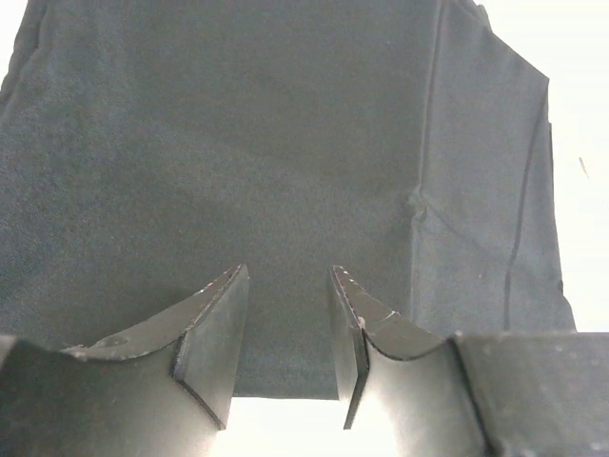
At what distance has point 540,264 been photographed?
0.370 metres

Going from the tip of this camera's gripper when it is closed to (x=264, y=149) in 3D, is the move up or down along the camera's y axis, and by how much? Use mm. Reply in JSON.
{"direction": "up", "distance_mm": 67}

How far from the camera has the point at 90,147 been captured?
173mm

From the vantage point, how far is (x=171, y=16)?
0.676 feet

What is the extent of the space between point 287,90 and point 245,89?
0.101 feet

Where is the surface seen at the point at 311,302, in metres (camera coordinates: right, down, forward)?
(0.003, 0.041, 0.223)

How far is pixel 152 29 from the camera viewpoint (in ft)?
0.653

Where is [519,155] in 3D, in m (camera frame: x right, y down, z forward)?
(0.223, -0.082, 0.388)

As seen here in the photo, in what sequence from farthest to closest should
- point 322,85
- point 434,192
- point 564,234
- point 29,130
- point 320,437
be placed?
point 564,234 > point 434,192 > point 322,85 > point 320,437 > point 29,130

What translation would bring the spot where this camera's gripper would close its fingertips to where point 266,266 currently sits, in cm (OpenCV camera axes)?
(-1.7, 0.2, 6.1)

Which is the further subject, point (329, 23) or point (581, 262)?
point (581, 262)

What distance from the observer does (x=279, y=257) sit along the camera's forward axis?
0.216 meters

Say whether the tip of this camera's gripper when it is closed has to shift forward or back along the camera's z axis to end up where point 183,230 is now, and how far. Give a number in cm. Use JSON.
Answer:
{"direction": "forward", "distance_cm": 3.9}

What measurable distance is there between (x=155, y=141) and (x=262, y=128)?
0.064 m

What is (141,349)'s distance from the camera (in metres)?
0.069

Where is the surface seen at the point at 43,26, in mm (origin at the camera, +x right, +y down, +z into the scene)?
(-122, -96, 171)

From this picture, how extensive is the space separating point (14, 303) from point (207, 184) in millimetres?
99

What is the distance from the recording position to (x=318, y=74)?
0.843 ft

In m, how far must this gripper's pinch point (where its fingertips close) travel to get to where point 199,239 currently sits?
0.067

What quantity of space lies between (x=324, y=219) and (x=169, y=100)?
11.2cm

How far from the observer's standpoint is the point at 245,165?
0.214 m

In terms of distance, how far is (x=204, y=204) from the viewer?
19.7cm

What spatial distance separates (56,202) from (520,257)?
37.2cm

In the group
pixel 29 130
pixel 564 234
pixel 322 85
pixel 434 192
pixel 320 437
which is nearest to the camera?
pixel 29 130

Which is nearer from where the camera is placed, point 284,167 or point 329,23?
point 284,167

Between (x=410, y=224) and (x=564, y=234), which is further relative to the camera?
(x=564, y=234)

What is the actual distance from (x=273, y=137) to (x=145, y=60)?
0.080 m
